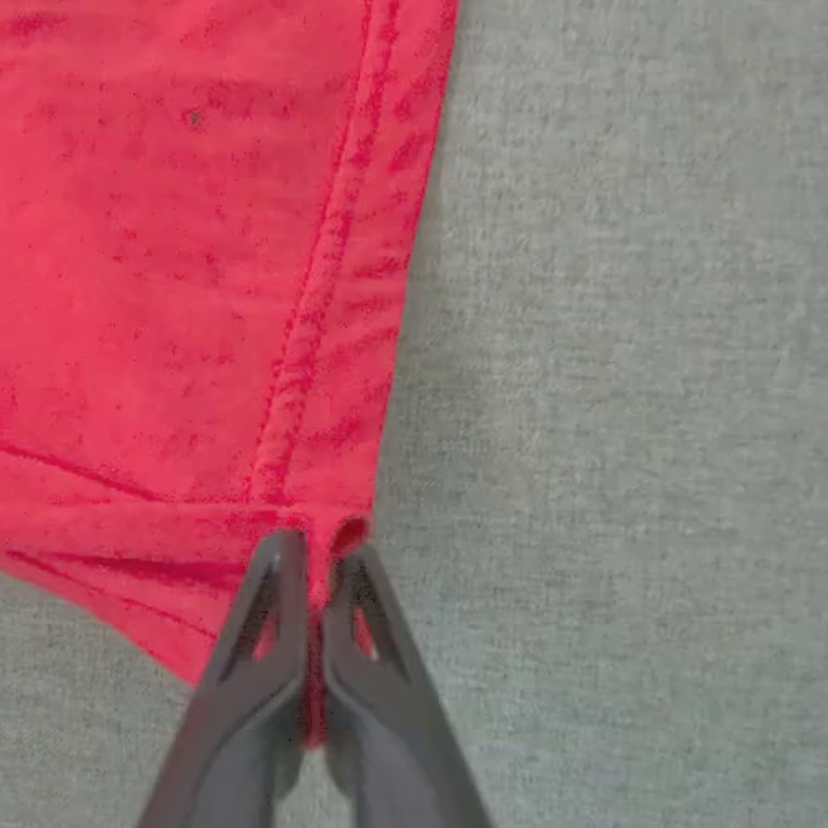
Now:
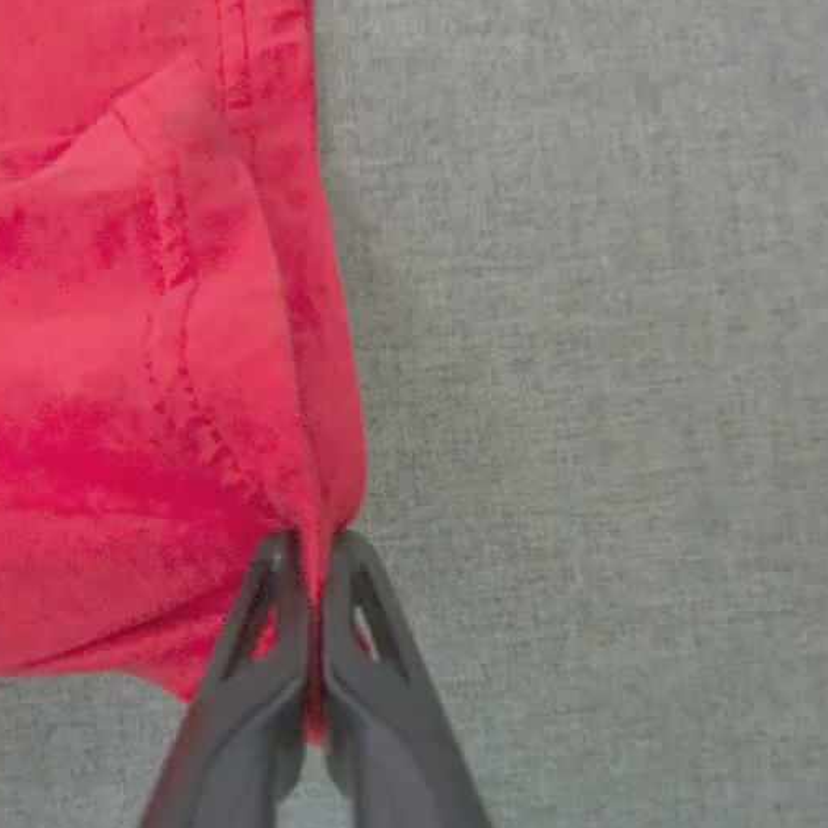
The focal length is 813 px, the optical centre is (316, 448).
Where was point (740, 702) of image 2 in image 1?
out of view
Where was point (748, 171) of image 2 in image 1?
out of view
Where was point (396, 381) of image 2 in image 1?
[640, 93]
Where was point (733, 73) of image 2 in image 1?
out of view
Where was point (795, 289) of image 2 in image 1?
out of view
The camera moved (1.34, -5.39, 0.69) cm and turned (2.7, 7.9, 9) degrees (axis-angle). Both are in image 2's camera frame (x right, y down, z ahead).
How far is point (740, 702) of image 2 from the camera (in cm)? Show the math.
Match in image 1: out of view, so can't triangulate
Depth ≈ 14.6 cm
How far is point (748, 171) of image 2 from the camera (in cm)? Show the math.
Match in image 1: out of view, so can't triangulate
Depth ≈ 16.0 cm
